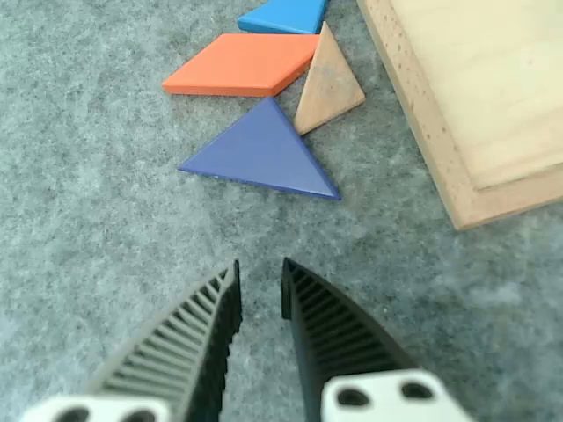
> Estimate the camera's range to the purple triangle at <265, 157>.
154 mm
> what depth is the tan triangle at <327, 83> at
158 mm
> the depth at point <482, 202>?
140 mm
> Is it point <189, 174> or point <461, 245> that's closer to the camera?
point <461, 245>
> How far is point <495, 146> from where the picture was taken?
147 mm
